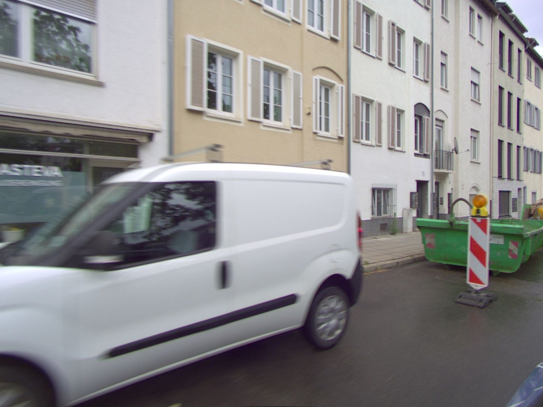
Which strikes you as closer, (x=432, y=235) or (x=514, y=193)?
(x=432, y=235)

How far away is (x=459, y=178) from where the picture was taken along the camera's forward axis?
17.3m

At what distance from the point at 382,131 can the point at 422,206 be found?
187 inches

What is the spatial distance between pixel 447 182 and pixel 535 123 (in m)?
15.8

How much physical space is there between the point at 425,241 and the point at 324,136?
4750 millimetres

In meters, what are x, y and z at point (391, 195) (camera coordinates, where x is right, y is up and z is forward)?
(4.92, 0.32, 13.78)

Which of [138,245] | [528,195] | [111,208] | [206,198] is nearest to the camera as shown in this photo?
[111,208]

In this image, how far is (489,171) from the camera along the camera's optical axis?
19964 millimetres

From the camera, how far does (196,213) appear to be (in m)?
2.54

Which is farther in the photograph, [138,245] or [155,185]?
[138,245]

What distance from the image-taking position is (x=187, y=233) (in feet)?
8.98

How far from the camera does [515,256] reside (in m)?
6.52

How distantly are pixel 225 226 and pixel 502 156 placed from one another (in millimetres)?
24231

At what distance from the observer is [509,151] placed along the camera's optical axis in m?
21.5

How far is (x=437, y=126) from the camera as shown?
52.6 ft

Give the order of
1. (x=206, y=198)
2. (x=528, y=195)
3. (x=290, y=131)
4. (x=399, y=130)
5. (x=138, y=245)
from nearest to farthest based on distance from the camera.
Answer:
1. (x=206, y=198)
2. (x=138, y=245)
3. (x=290, y=131)
4. (x=399, y=130)
5. (x=528, y=195)

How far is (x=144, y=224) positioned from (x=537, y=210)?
15935mm

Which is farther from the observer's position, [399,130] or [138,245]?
[399,130]

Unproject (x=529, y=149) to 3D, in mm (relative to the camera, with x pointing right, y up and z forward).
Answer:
(19512, 3978, 25122)

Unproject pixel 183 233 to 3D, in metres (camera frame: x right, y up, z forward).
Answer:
(-0.78, -0.26, 3.01)

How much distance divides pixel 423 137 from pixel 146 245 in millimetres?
14582

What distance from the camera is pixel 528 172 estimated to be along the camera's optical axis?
985 inches

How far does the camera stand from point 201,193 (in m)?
2.56
